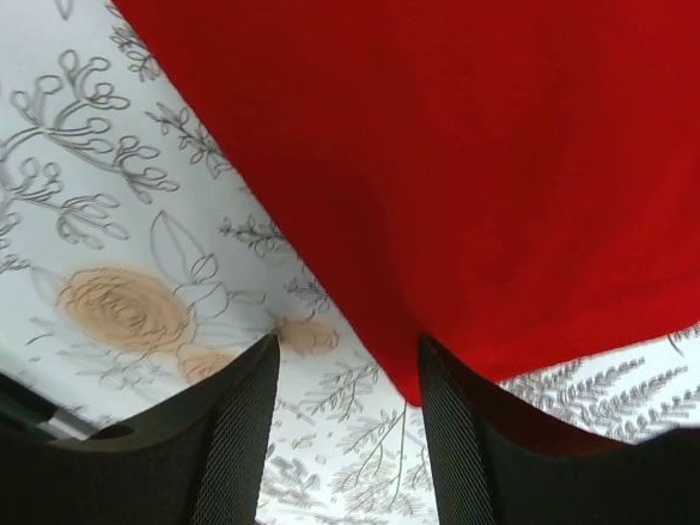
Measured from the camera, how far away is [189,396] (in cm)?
9.1

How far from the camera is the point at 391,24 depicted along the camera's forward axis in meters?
0.089

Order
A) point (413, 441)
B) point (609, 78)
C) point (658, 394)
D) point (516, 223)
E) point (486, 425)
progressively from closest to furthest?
point (486, 425), point (609, 78), point (516, 223), point (658, 394), point (413, 441)

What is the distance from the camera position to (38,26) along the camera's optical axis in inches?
3.52

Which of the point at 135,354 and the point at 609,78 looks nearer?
the point at 609,78

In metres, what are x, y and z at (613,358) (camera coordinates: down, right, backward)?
(0.033, 0.091, -0.160)

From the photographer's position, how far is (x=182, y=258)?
0.424ft

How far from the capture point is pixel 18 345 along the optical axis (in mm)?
156

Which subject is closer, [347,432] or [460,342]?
[460,342]

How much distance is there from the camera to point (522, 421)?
0.249ft

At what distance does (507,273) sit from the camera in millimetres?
132

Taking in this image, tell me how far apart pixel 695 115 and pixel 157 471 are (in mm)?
121

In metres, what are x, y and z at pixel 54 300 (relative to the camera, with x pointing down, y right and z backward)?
(0.012, -0.090, -0.141)

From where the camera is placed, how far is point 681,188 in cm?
11.3

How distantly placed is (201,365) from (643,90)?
5.87 inches

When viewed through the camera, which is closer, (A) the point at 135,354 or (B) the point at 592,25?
(B) the point at 592,25

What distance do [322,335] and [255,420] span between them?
47 millimetres

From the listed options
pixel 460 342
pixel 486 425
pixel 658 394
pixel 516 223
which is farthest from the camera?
pixel 658 394

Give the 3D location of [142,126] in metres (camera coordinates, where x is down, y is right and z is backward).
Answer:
(-0.030, -0.045, -0.103)

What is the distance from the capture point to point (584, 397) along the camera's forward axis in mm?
176

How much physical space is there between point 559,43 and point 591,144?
0.083 ft

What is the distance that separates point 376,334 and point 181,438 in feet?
0.301
